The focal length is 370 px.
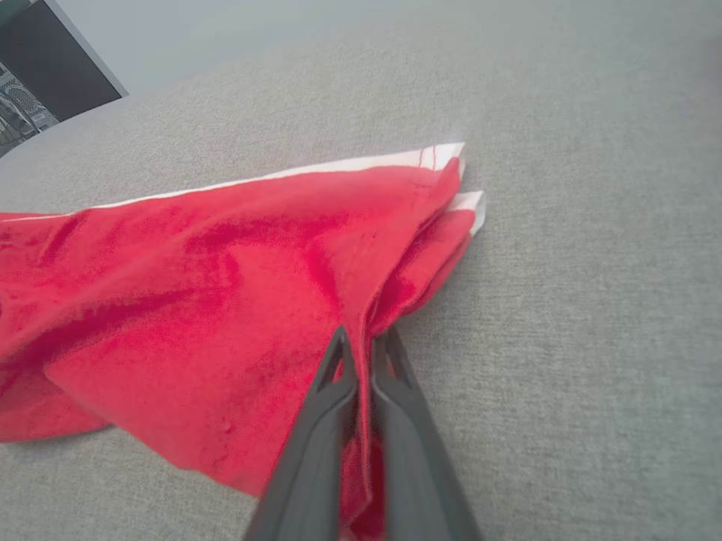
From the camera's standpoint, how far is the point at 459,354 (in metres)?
0.12

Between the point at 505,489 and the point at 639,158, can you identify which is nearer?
the point at 505,489

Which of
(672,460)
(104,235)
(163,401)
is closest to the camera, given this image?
(672,460)

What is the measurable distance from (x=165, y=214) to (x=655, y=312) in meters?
0.21

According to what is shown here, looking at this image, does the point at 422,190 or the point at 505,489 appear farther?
the point at 422,190

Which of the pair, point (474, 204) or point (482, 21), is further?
point (482, 21)

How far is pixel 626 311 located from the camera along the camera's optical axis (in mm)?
112

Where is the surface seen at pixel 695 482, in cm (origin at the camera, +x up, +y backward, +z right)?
(-5.4, -8.6, 8.5)

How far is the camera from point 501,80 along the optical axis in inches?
7.77

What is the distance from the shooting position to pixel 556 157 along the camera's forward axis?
154mm

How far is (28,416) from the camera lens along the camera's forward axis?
0.524 feet

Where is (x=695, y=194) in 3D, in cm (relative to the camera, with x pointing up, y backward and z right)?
(2.6, -12.6, 11.4)

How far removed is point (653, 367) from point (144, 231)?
0.22 m

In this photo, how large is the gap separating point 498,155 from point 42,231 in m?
0.24

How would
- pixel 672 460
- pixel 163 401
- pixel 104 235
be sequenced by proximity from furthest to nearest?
1. pixel 104 235
2. pixel 163 401
3. pixel 672 460

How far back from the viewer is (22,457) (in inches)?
6.79

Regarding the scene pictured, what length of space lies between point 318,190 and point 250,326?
0.199 ft

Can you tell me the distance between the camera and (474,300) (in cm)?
13.0

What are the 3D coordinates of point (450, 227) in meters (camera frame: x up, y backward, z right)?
(0.016, -0.139, 0.033)

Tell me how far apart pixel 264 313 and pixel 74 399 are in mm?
99

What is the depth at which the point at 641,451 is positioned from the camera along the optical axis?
0.09m

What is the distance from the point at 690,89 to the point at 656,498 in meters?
0.16

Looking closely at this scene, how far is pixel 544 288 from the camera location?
0.407 ft
